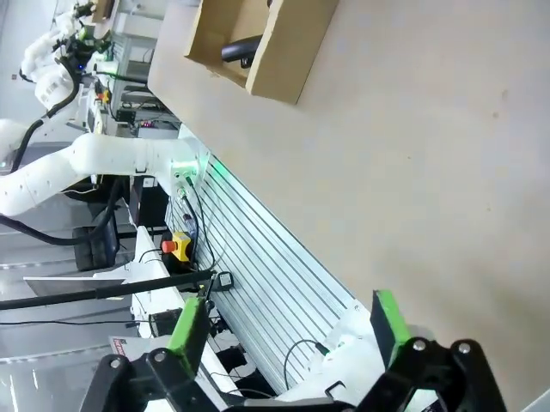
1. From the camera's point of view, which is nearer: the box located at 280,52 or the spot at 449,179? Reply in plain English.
Comparing the box located at 280,52 and the spot at 449,179, the smaller distance from the camera belongs to the spot at 449,179.
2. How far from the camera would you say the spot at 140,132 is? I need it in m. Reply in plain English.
The depth of the spot at 140,132 is 2.268 m.
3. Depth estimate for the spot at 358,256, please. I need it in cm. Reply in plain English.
From the lens, the spot at 358,256 is about 36.8 cm away.
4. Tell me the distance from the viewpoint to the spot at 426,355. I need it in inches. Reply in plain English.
The depth of the spot at 426,355 is 3.5 in.
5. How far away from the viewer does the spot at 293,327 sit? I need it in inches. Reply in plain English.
In this image, the depth of the spot at 293,327 is roughly 26.0 in.
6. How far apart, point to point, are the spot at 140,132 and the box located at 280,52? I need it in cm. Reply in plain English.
Going straight from the spot at 140,132 to the box located at 280,52 covers 223.7 cm.
